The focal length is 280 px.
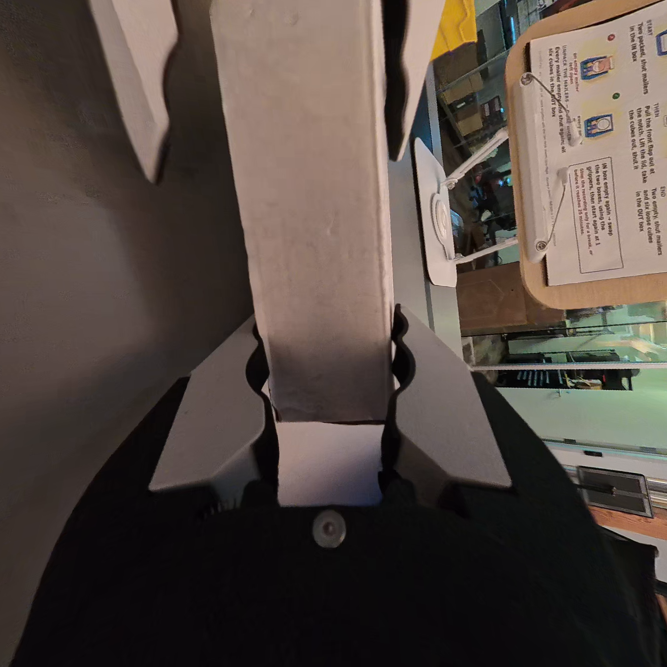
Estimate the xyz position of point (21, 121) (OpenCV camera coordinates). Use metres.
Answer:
(-0.109, -0.074, 0.098)

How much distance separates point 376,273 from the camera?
0.332 ft

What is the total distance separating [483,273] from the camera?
2.49 m

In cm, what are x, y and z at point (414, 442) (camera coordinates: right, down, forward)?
(2.0, 2.7, 6.9)

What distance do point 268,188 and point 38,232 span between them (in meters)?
0.08

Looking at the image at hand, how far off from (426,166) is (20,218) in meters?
0.49

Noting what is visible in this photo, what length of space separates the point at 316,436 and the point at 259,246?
14.9cm

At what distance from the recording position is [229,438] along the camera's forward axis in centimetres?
7.1

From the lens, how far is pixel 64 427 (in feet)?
0.33

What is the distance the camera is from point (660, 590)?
116.0cm

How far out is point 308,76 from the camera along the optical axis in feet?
0.29

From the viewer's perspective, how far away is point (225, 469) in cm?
6.4

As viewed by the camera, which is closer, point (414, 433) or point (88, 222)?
point (414, 433)

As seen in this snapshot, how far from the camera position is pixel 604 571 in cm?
4.8

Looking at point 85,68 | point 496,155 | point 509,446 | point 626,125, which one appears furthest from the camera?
point 496,155

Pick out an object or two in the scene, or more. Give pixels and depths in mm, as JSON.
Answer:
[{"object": "clipboard", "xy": [584, 162], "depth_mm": 320}]

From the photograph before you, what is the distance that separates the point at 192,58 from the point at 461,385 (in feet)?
0.69

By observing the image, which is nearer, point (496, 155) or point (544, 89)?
point (544, 89)
